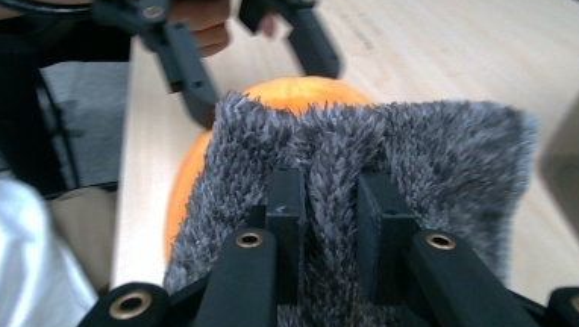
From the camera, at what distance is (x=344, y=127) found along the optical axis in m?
0.091

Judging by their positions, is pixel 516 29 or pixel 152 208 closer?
pixel 152 208

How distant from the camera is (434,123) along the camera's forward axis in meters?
0.095

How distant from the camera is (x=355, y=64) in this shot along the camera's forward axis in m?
0.353

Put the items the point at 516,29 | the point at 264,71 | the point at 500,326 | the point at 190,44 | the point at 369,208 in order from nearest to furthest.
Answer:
the point at 500,326
the point at 369,208
the point at 190,44
the point at 264,71
the point at 516,29

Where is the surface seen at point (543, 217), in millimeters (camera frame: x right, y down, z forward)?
(178, 38, 227)

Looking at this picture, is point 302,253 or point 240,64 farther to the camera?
point 240,64

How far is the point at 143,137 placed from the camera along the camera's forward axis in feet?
0.919

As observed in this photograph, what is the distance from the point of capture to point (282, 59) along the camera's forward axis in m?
0.359

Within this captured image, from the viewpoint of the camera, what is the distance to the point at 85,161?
1.148 m

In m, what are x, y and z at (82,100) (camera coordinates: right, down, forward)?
(-0.858, -0.261, 1.362)

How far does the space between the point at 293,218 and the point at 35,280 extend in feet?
0.883

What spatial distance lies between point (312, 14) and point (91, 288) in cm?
27.4

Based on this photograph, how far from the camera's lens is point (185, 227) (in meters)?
0.095

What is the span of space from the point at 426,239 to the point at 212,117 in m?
0.089

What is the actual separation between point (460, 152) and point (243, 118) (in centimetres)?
6.3

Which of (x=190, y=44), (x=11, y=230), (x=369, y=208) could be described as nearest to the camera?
(x=369, y=208)

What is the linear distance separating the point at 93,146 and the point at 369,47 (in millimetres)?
1149

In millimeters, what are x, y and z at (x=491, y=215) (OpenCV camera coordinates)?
(61, 16, 98)

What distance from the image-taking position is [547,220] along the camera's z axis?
0.225 m

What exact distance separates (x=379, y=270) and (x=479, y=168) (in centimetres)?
4.6

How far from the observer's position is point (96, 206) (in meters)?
0.324
